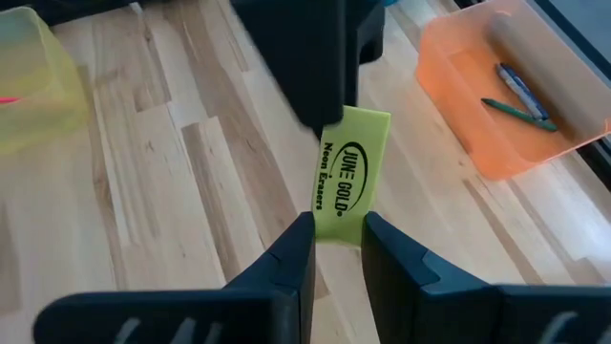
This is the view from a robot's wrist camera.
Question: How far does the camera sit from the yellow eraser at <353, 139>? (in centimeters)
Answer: Its depth is about 10.2 cm.

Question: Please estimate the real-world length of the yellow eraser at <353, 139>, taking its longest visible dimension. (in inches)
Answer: It's 1.8 in long.

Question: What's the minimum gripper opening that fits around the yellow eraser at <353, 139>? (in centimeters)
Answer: I'd estimate 2.0 cm.

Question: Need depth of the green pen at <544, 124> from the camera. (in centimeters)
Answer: Around 35.3 cm.

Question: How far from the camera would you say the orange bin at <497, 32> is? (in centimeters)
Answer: The depth is 38.2 cm.

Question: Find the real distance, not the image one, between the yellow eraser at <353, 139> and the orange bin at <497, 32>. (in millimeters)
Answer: It comes to 390 mm.

